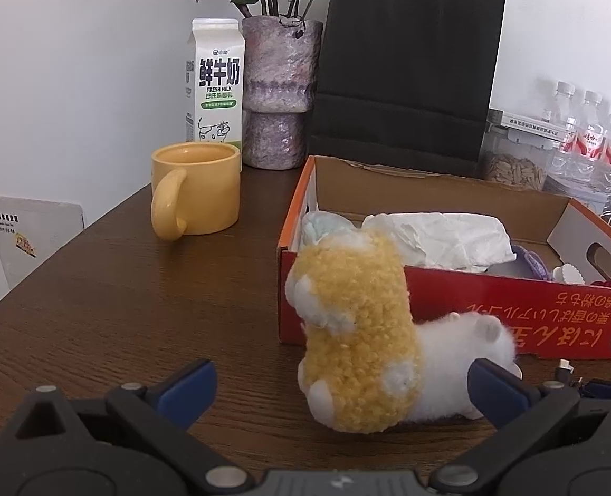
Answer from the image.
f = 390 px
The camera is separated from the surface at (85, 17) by 25 inches.
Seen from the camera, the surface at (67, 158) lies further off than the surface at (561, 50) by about 10 inches.
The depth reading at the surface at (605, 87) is 21 inches.
